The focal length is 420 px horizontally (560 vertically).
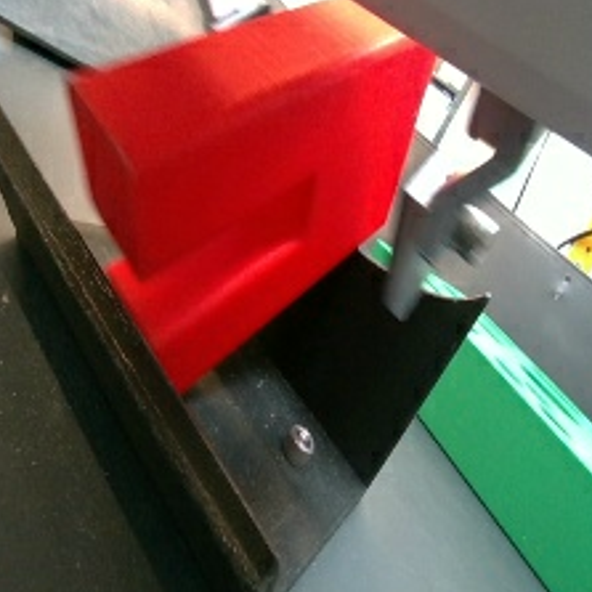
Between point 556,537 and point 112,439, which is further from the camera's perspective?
point 556,537

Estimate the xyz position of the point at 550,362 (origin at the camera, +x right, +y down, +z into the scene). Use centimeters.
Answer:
(30.6, 6.0, 49.2)

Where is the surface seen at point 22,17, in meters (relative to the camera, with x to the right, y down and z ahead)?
(-0.172, -0.131, 0.256)

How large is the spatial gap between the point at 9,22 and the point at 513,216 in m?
0.543

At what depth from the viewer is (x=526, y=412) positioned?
0.739 feet

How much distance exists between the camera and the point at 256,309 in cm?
12.7

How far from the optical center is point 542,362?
0.495 m

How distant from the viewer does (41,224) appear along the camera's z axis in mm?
85

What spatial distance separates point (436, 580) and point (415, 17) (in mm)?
149

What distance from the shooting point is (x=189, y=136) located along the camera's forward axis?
75 mm

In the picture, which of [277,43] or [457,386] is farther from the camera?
[457,386]

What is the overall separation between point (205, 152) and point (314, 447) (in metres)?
0.099

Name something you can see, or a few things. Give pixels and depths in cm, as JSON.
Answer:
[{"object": "red block", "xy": [245, 168], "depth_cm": 8.9}]

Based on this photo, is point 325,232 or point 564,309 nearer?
point 325,232

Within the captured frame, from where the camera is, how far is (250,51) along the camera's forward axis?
3.62 inches

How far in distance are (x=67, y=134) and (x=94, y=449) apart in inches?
6.41

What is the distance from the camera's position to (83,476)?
9.6cm

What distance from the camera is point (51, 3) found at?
27.3 centimetres
